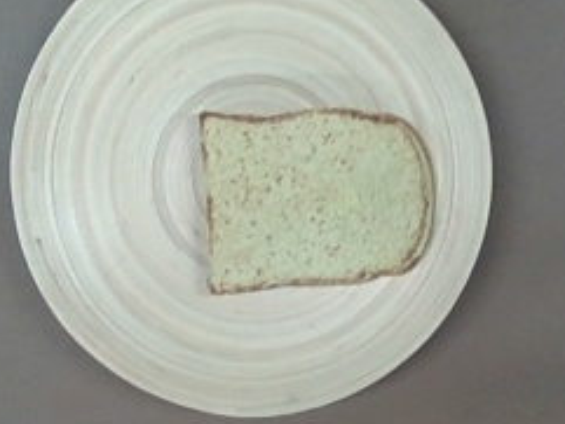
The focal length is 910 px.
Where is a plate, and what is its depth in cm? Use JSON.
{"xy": [235, 19], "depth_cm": 57.0}
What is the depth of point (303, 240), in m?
0.58
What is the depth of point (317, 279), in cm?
58.7
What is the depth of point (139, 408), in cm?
64.6
